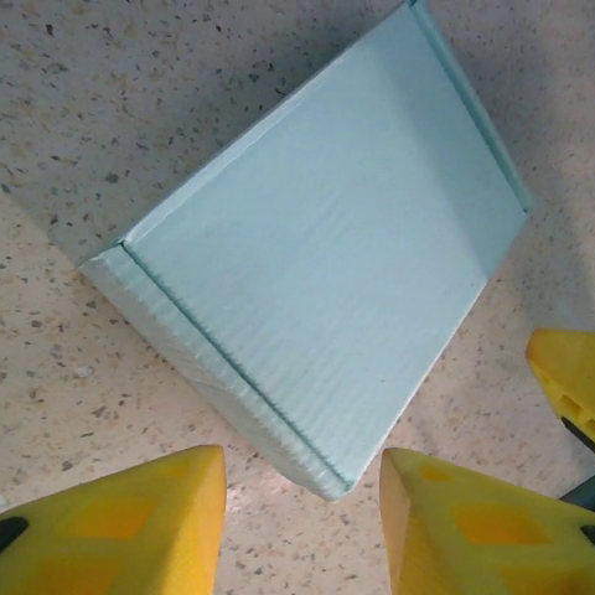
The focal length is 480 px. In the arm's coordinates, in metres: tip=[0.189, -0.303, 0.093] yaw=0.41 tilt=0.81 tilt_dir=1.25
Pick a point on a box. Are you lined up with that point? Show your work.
Box: at (303, 279)
Where the gripper would land if lowered vertically: (163, 418)
Offset right in the picture ≈ 0.027 m
Offset up in the picture ≈ 0.044 m
Picture right, in the arm's axes = (cos(yaw), sin(yaw)) = (cos(0.41), sin(0.41)) = (0.917, 0.399)
Picture up, in the arm's axes = (-sin(yaw), cos(yaw)) = (-0.399, 0.917)
Move = offset right × picture right + offset up × picture up = 0.027 × (0.917, 0.399) + 0.044 × (-0.399, 0.917) = (0.007, 0.051) m
Target = tip + move = (0.189, -0.303) + (0.007, 0.051) = (0.196, -0.252) m
Length of the move = √(0.007² + 0.051²) = 0.051 m
Lined up (within 0.02 m)? 0.051 ≥ 0.02, so no
